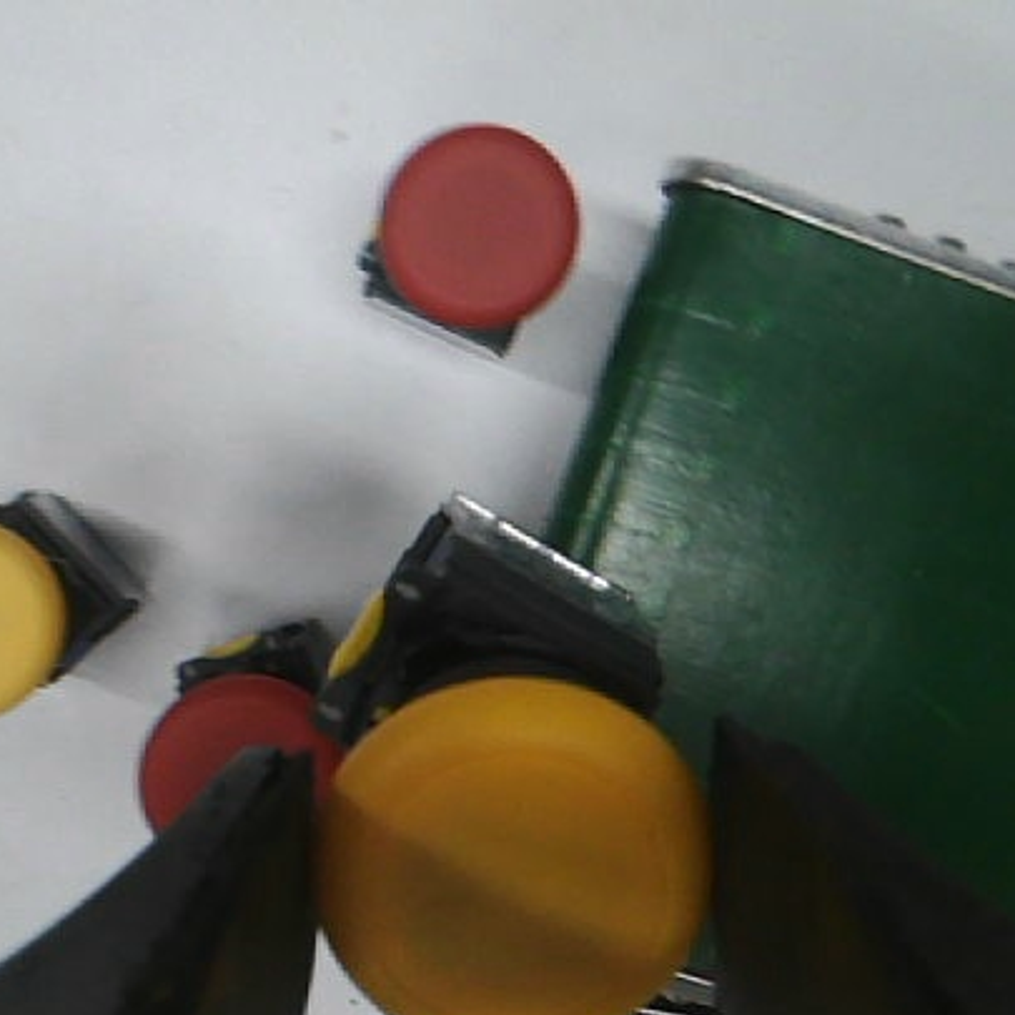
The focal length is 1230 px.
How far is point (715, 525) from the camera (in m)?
0.245
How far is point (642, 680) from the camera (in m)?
0.150
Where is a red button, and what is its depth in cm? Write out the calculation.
Location: (482, 206)
Opposite edges: (478, 126), (478, 327)
Apparent size = 327 - 126 = 201 px
Physical size ~ 3.7 cm
Depth = focal length * physical size / apparent size = 1230 * 3.7 / 201 = 22.6 cm
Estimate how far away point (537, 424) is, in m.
0.308
